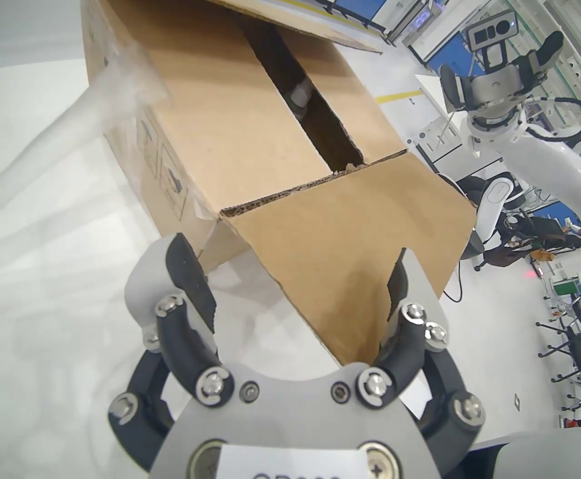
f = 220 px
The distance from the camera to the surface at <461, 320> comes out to 1.75 meters.
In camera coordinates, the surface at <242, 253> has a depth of 0.29 meters.
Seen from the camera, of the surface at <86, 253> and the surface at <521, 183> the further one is the surface at <521, 183>.
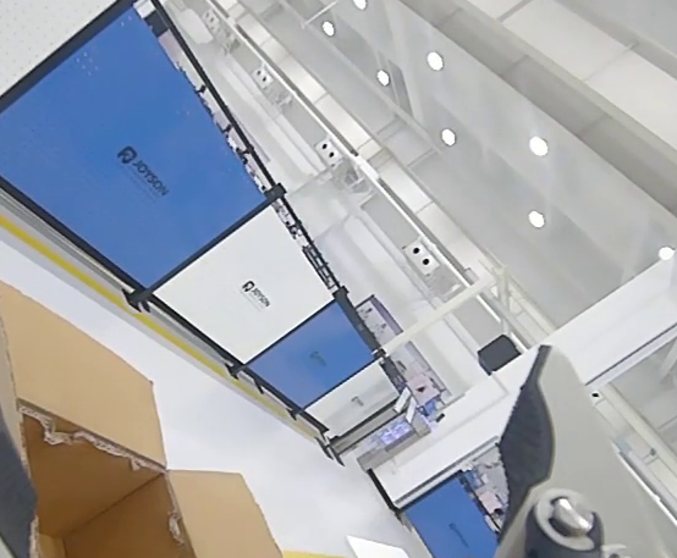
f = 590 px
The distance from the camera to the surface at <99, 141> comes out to 2.69 meters.
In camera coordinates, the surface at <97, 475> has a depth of 0.58 meters.
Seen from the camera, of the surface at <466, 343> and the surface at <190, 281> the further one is the surface at <466, 343>.
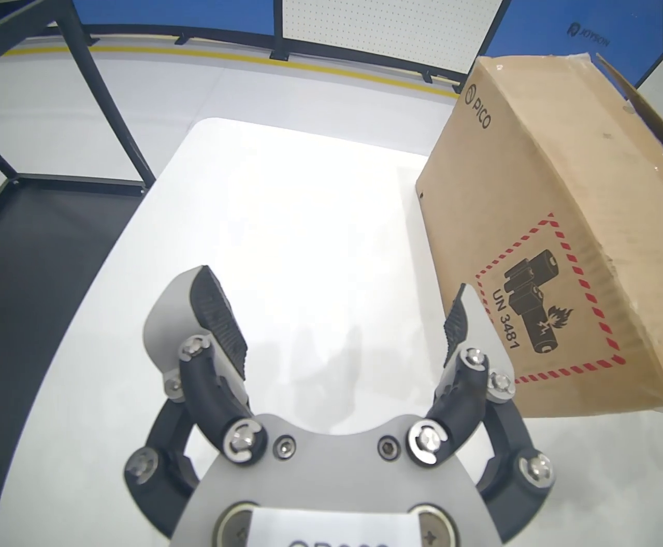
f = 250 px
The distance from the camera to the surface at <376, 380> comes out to 0.23 meters.
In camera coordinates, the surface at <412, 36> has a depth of 1.69 meters.
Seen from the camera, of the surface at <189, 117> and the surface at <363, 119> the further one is the surface at <363, 119>.
